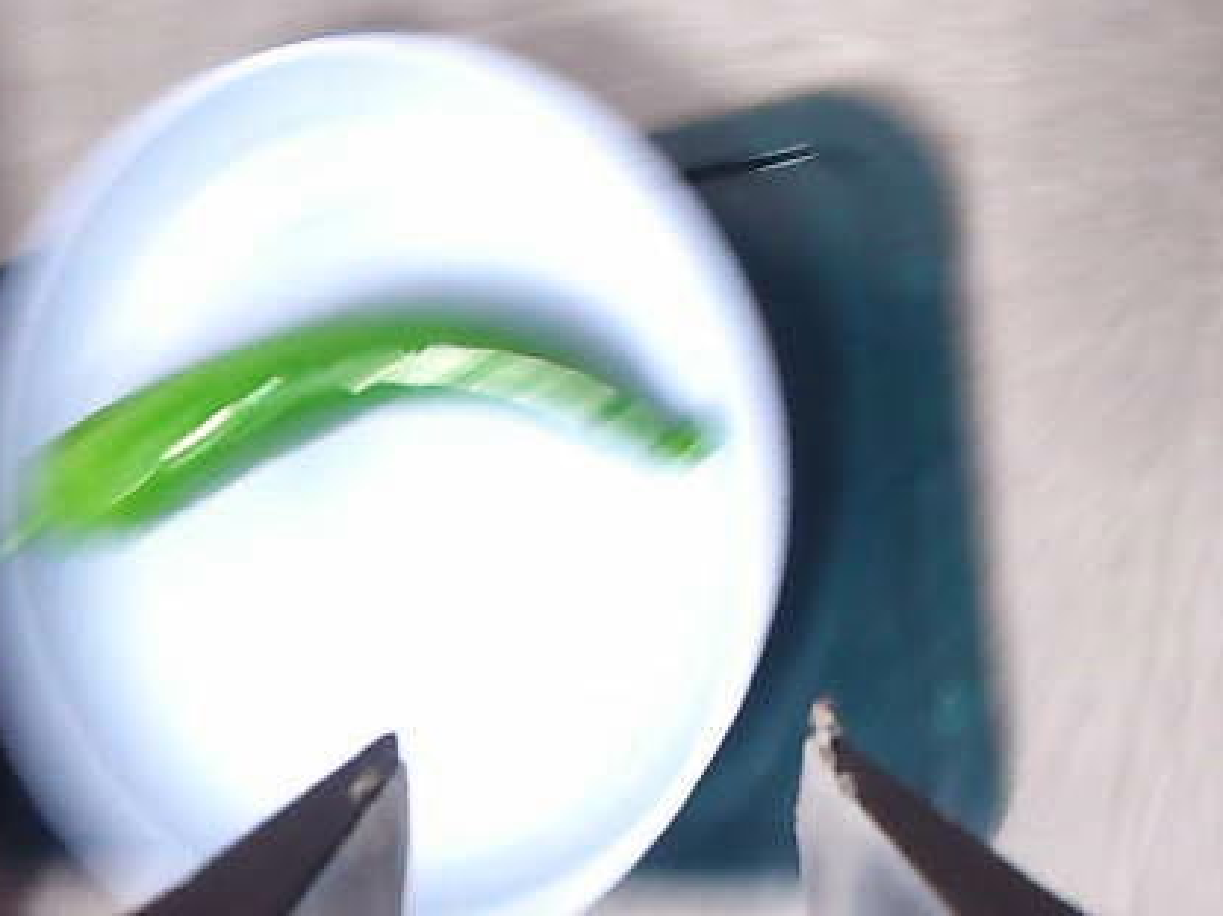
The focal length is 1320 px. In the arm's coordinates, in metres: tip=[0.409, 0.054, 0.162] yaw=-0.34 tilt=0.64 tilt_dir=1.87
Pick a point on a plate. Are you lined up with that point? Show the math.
Plate: pixel (611, 784)
Going straight down, the gripper lands at: (889, 731)
Gap right in the picture ≈ -0.056 m
Gap up in the picture ≈ -0.012 m
Picture right, in the arm's axes = (cos(yaw), sin(yaw)) = (cos(-0.34), sin(-0.34)) = (0.943, -0.333)
Picture up, in the arm's axes = (-sin(yaw), cos(yaw)) = (0.333, 0.943)
Move = gap right · picture right + gap up · picture up = -0.056 · (0.943, -0.333) + (-0.012) · (0.333, 0.943) = (-0.057, 0.007) m
Goal = tip + move = (0.409, 0.054) + (-0.057, 0.007) = (0.352, 0.061) m
Length of the move = √((-0.057)² + 0.007²) = 0.057 m
Lined up (within 0.02 m)? 0.057 ≥ 0.02, so no
